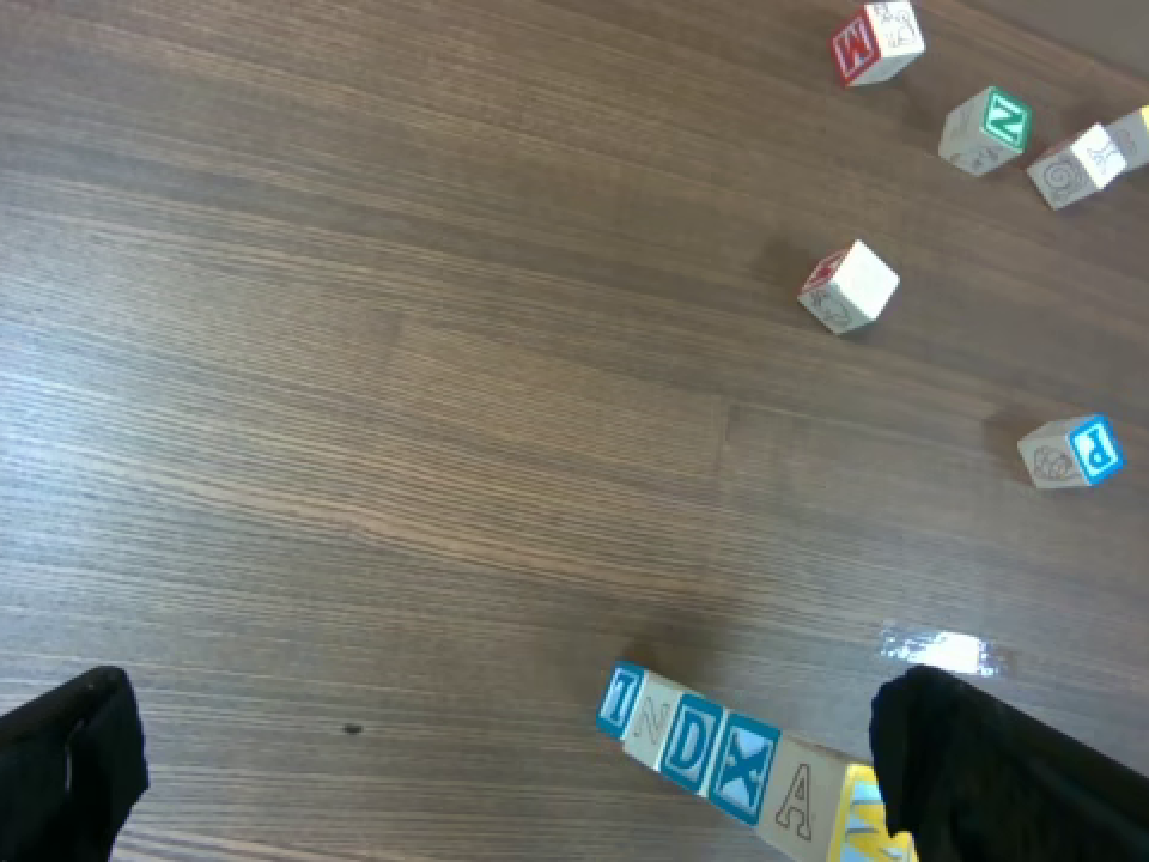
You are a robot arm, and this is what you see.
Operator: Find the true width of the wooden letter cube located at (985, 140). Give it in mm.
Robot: 41 mm
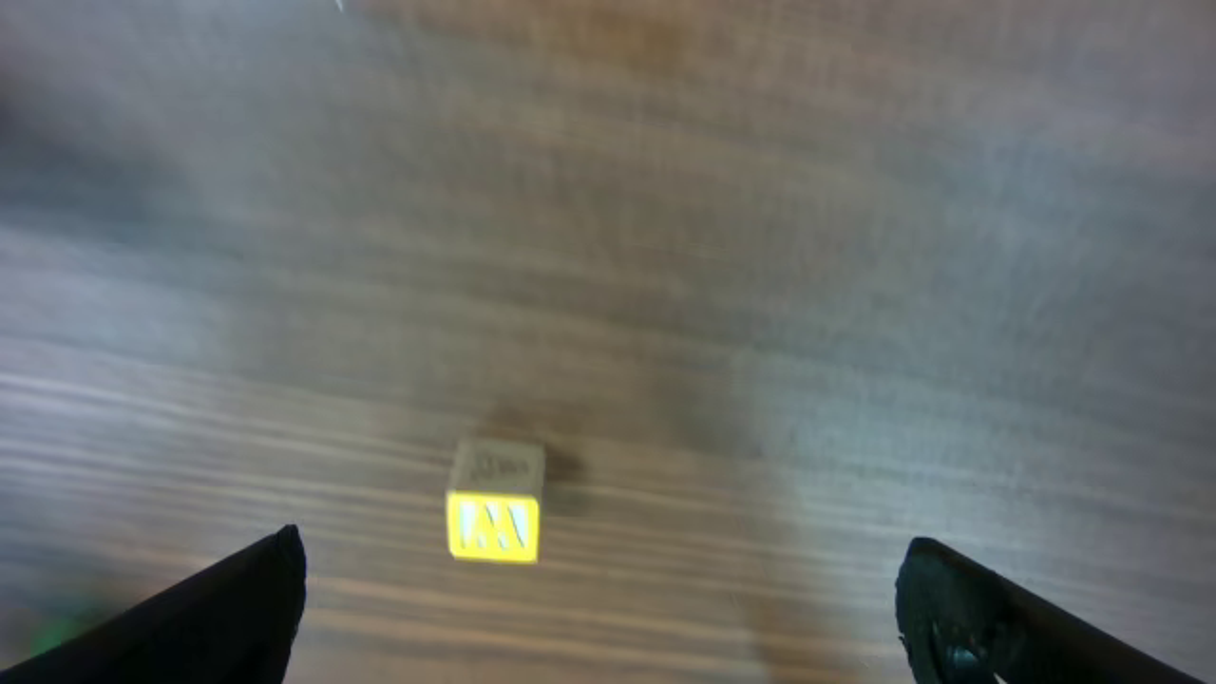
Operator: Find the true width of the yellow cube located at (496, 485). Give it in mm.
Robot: 29 mm
